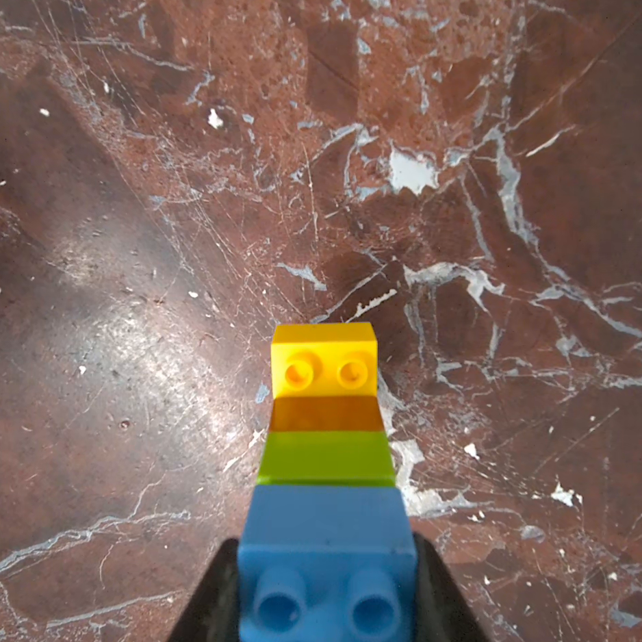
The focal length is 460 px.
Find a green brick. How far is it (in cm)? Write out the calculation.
Position in the image: (307, 458)
Edge pixels: (262, 458), (391, 458)
Apparent span = 391 − 262 = 129 px
Actual span ≈ 3.2 cm
Distance = focal length × actual span / apparent span = 460 × 3.2 / 129 = 11.4 cm
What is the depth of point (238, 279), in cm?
19.1
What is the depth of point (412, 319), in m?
0.196
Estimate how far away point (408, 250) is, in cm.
18.9
